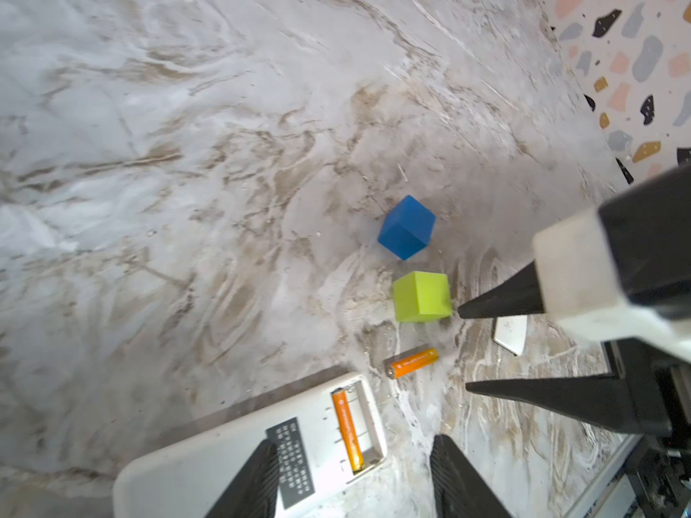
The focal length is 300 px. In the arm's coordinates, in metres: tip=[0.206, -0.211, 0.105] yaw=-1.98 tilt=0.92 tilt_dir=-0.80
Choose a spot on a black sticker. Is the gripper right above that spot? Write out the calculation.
Black sticker: pixel (295, 477)
Where the gripper would land: (284, 438)
Offset right in the image ≈ 0.008 m
Offset up in the image ≈ -0.017 m
Image right, in the arm's axes = (cos(yaw), sin(yaw)) = (cos(-1.98), sin(-1.98)) = (-0.398, -0.917)
Image up, in the arm's axes = (-sin(yaw), cos(yaw)) = (0.917, -0.398)
Move = offset right * image right + offset up * image up = 0.008 * (-0.398, -0.917) + (-0.017) * (0.917, -0.398) = (-0.019, -0.001) m
Goal = tip + move = (0.206, -0.211) + (-0.019, -0.001) = (0.187, -0.212) m
Distance to move = sqrt((-0.019)^2 + (-0.001)^2) = 0.019 m
Lined up (within 0.02 m)? 0.019 < 0.02, so yes
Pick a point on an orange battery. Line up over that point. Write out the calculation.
Orange battery: pixel (340, 398)
Where the gripper would land: (284, 438)
Offset right in the image ≈ 0.032 m
Offset up in the image ≈ 0.018 m
Image right, in the arm's axes = (cos(yaw), sin(yaw)) = (cos(-1.98), sin(-1.98)) = (-0.398, -0.917)
Image up, in the arm's axes = (-sin(yaw), cos(yaw)) = (0.917, -0.398)
Move = offset right * image right + offset up * image up = 0.032 * (-0.398, -0.917) + 0.018 * (0.917, -0.398) = (0.004, -0.037) m
Goal = tip + move = (0.206, -0.211) + (0.004, -0.037) = (0.210, -0.248) m
Distance to move = sqrt(0.004^2 + (-0.037)^2) = 0.037 m
Lined up before moving (within 0.02 m)? 0.037 >= 0.02, so no
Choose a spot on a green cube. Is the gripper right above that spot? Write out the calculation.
Green cube: pixel (421, 291)
Where the gripper would land: (284, 438)
Offset right in the image ≈ 0.087 m
Offset up in the image ≈ 0.085 m
Image right, in the arm's axes = (cos(yaw), sin(yaw)) = (cos(-1.98), sin(-1.98)) = (-0.398, -0.917)
Image up, in the arm's axes = (-sin(yaw), cos(yaw)) = (0.917, -0.398)
Move = offset right * image right + offset up * image up = 0.087 * (-0.398, -0.917) + 0.085 * (0.917, -0.398) = (0.043, -0.114) m
Goal = tip + move = (0.206, -0.211) + (0.043, -0.114) = (0.249, -0.325) m
Distance to move = sqrt(0.043^2 + (-0.114)^2) = 0.122 m
Lined up (within 0.02 m)? 0.122 >= 0.02, so no
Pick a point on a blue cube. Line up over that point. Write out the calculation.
Blue cube: pixel (406, 229)
Where the gripper would land: (284, 438)
Offset right in the image ≈ 0.077 m
Offset up in the image ≈ 0.128 m
Image right, in the arm's axes = (cos(yaw), sin(yaw)) = (cos(-1.98), sin(-1.98)) = (-0.398, -0.917)
Image up, in the arm's axes = (-sin(yaw), cos(yaw)) = (0.917, -0.398)
Move = offset right * image right + offset up * image up = 0.077 * (-0.398, -0.917) + 0.128 * (0.917, -0.398) = (0.087, -0.122) m
Goal = tip + move = (0.206, -0.211) + (0.087, -0.122) = (0.293, -0.333) m
Distance to move = sqrt(0.087^2 + (-0.122)^2) = 0.150 m
Lined up before moving (within 0.02 m)? 0.150 >= 0.02, so no
